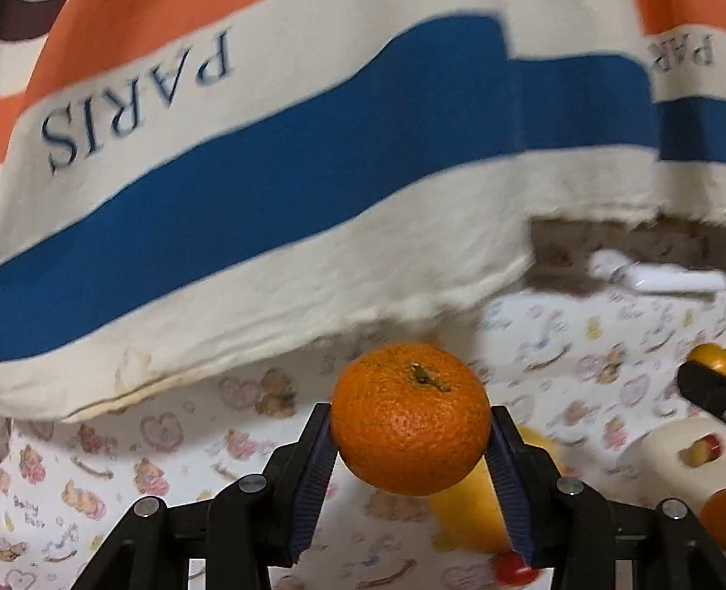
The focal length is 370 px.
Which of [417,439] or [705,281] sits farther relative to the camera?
[705,281]

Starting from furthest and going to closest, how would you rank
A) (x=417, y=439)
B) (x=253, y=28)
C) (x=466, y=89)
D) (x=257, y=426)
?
(x=257, y=426)
(x=253, y=28)
(x=466, y=89)
(x=417, y=439)

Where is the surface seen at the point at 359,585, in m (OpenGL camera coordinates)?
(-0.008, -0.170, -0.170)

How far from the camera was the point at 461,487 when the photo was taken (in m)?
0.18

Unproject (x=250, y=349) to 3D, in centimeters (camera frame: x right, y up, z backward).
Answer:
(-5.3, -2.5, -16.8)

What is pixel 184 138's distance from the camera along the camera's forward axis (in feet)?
0.53

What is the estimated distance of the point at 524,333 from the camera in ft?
0.79

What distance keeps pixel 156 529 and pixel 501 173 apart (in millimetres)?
149

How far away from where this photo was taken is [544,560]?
56mm

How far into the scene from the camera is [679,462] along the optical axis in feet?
0.68

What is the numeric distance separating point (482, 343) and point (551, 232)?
8.11 inches

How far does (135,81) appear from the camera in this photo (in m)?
0.16

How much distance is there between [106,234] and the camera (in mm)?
161

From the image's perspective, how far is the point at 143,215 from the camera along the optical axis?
162 millimetres

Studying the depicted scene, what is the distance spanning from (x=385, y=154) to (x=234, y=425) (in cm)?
20.0

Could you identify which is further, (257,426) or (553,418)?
(553,418)

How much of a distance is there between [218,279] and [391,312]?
0.272ft

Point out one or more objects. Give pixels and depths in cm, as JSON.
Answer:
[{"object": "large mandarin", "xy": [411, 419], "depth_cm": 9.3}, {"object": "small red fruit", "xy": [515, 569], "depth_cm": 15.6}]
